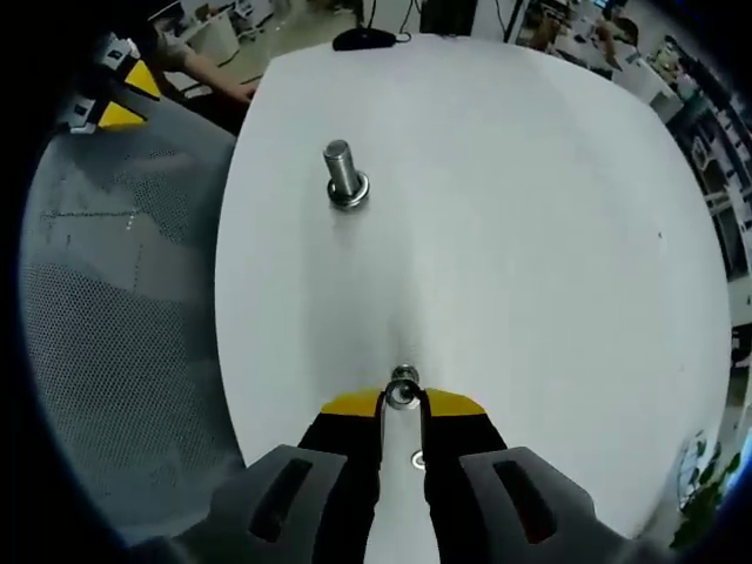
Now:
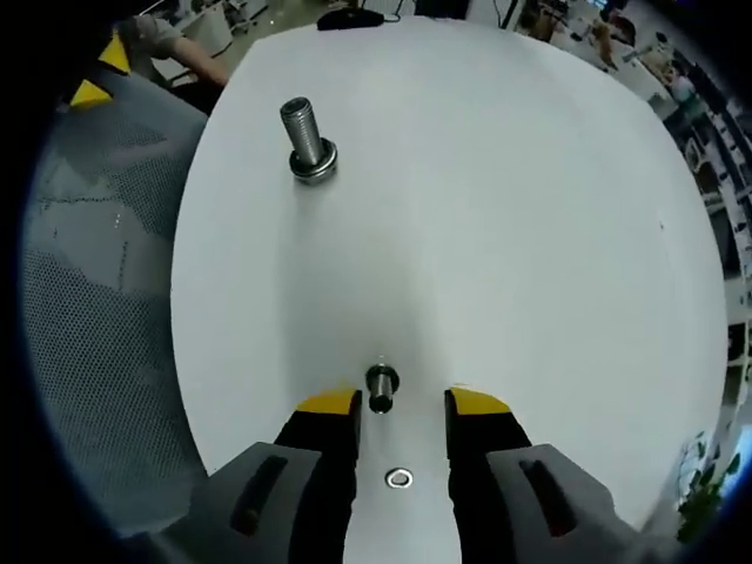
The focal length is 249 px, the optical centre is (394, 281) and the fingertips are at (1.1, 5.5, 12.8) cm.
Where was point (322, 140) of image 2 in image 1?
[356, 174]
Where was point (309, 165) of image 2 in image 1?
[345, 195]
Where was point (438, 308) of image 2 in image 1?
[450, 318]
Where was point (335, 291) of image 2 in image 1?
[366, 304]
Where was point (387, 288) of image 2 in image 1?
[409, 302]
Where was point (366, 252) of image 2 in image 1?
[394, 271]
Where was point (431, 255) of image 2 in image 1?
[447, 273]
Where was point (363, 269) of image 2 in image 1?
[391, 286]
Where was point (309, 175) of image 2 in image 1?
[345, 204]
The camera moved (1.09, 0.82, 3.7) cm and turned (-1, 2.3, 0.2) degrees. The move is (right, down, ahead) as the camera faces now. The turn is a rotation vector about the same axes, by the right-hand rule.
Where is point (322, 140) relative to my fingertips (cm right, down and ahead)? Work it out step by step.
Same point in image 1: (356, 174)
Lens distortion: too large to triangulate
Depth by eye ≈ 16.2 cm
Right of the camera ≈ -5.5 cm
Down from the camera ≈ -10.8 cm
Offset = (right, down, depth) - fingertips = (-5.5, -10.8, 16.2) - (1.1, 5.5, 12.8) = (-6.6, -16.3, 3.4) cm
Is that point where the fingertips would close? no
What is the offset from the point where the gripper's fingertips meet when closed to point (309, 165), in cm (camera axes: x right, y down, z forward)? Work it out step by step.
Same point in image 1: (345, 195)
Lens distortion: too large to triangulate
Depth by eye ≈ 16.0 cm
Right of the camera ≈ -6.2 cm
Down from the camera ≈ -8.5 cm
Offset = (right, down, depth) - fingertips = (-6.2, -8.5, 16.0) - (1.1, 5.5, 12.8) = (-7.3, -14.0, 3.2) cm
Is that point where the fingertips would close? no
